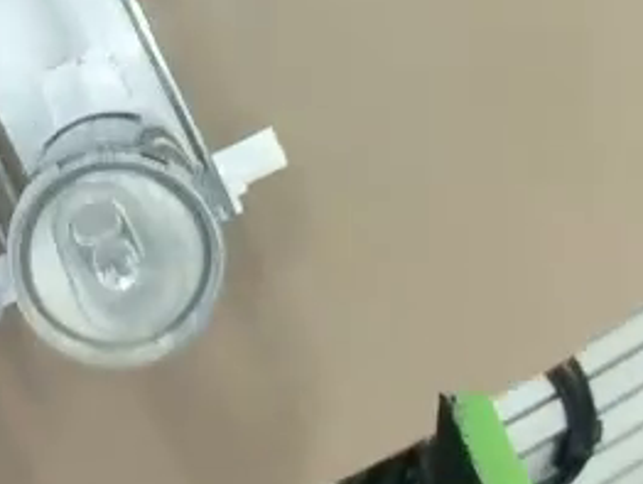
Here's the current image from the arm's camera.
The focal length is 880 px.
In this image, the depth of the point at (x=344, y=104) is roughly 0.369 metres.
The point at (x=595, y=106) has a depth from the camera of 0.397 metres.
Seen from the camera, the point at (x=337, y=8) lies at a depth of 0.359 metres.
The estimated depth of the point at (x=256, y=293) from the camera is 0.379 metres.
